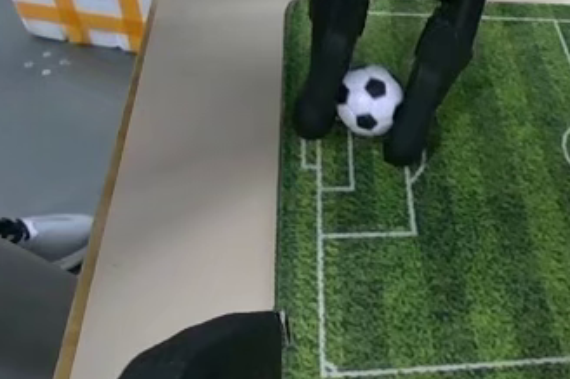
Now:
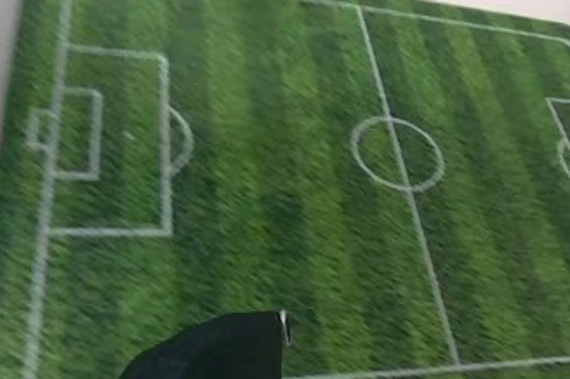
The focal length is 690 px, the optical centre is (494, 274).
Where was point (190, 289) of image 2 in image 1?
[438, 282]
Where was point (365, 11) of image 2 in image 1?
[562, 23]
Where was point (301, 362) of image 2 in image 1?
[537, 345]
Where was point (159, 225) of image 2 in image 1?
[407, 227]
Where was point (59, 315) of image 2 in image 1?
[338, 305]
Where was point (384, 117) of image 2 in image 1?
out of view
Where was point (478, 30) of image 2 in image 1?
out of view
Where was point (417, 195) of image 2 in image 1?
out of view
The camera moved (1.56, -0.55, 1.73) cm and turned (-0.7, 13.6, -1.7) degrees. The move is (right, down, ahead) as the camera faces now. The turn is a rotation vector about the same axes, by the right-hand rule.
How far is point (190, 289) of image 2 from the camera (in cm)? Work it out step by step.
In image 1: (438, 282)
Lens distortion: small
Corrected for the turn = (438, 282) rotated by (0.7, -13.6, 1.7) degrees = (267, 269)
Shift in x = 267 - 190 = 77 px
Pixels from centre = 267 - 494 = -227 px
Depth = (focal length × move right - pixels from centre × move ahead) / shift = (690 × 1.56 - (-227) × 1.73) / 77 = (1076.4 - (-392.71)) / 77 = 1469.11 / 77 = 19.1 cm
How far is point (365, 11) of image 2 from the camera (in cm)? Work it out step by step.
In image 1: (562, 23)
Lens distortion: small
Corrected for the turn = (562, 23) rotated by (0.7, -13.6, 1.7) degrees = (405, 12)
Shift in x = 405 - 365 = 40 px
Pixels from centre = 405 - 494 = -89 px
Depth = (focal length × move right - pixels from centre × move ahead) / shift = (690 × 1.56 - (-89) × 1.73) / 40 = (1076.4 - (-153.97)) / 40 = 1230.37 / 40 = 30.8 cm
